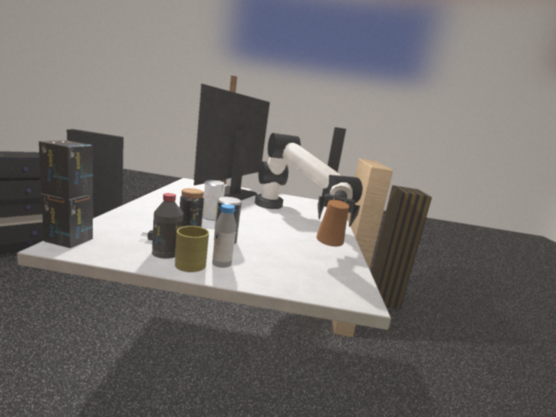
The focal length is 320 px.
I'm wondering how far the monitor @ (229, 138) is from the can @ (212, 197). A rough figure will do. -> ~369 mm
I'm wondering how far the bottle @ (224, 238) is from the cup @ (333, 224). A rough figure will do. -> ~270 mm
I'm wondering how far pixel (121, 297) is from pixel (413, 236). A rough figure will do. -> ~1945 mm
